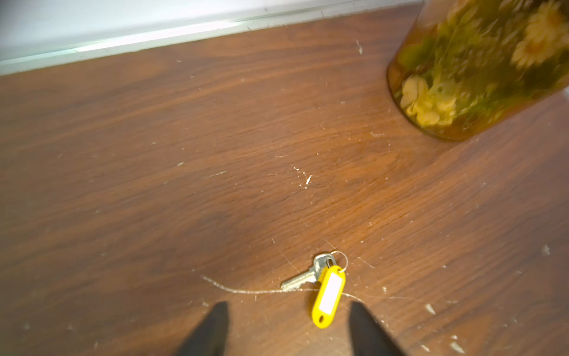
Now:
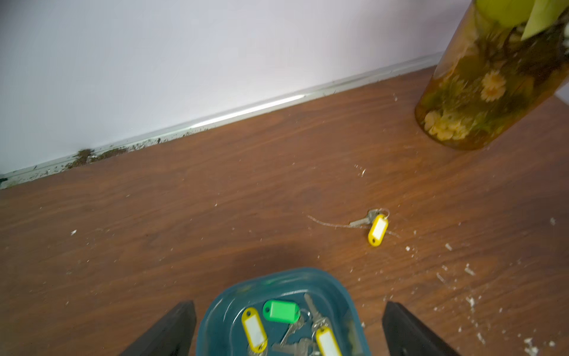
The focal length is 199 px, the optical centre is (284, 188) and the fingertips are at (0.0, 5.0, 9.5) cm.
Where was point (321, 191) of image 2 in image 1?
[232, 221]
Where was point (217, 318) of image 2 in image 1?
out of view
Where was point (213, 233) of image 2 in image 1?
out of view
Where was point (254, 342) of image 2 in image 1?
out of view
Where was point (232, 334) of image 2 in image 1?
out of view
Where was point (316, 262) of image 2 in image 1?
out of view
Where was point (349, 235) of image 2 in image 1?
[279, 309]
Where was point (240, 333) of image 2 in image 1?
out of view
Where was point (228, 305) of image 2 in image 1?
out of view
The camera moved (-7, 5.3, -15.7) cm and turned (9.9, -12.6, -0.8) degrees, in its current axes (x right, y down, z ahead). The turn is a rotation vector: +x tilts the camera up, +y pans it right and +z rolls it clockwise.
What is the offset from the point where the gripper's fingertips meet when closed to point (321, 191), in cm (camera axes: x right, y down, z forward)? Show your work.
Same point in image 1: (232, 221)
Lens distortion: small
With the camera's turn undone = (232, 221) rotated by (-9.9, 12.6, 0.8) degrees = (275, 256)
Shift in y = 256 - 191 = 65 px
Pixels from centre = 256 - 188 = 68 px
Depth = (focal length * move down - pixels from centre * move ahead) / shift = (199 * 5.3 - 68 * (-15.7)) / 65 = (1054.7 - (-1067.6)) / 65 = 2122.3 / 65 = 32.7 cm
Right of the camera = (x - centre x) * depth / focal length = (321 - 284) * 32.7 / 199 = 6.1 cm
Down from the camera = (y - centre y) * depth / focal length = (191 - 188) * 32.7 / 199 = 0.5 cm
From the fingertips = (right, down, depth) - fingertips = (6.1, 0.5, 32.7) - (0.0, 5.0, 9.5) = (6.1, -4.5, 23.2) cm
Between the fingers? no
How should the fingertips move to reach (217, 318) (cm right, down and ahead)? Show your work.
Same point in image 1: out of view, so can't triangulate
Depth ~ 21.4 cm
Right of the camera ~ -7.2 cm
Down from the camera ~ 13.0 cm
From the fingertips = (right, down, depth) - fingertips = (-7.2, 13.0, 21.4) - (0.0, 5.0, 9.5) = (-7.2, 8.0, 11.9) cm
Between the fingers? no
